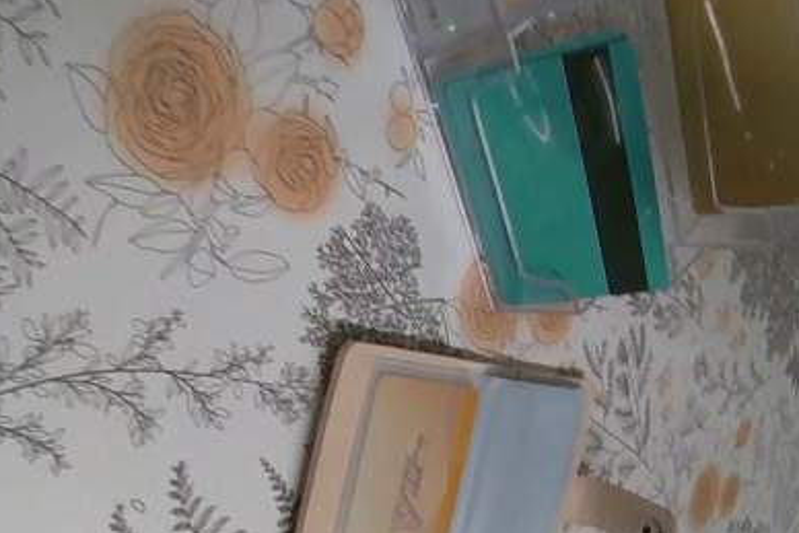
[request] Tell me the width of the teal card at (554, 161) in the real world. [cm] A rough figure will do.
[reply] 6 cm
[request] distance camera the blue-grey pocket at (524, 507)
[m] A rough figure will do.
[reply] 0.31 m
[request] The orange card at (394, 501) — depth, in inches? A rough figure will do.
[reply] 10 in
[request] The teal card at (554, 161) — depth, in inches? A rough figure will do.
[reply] 9 in
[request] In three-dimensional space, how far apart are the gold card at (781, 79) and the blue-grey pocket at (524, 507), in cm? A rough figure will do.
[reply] 17 cm
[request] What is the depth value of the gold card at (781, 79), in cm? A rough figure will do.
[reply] 24 cm
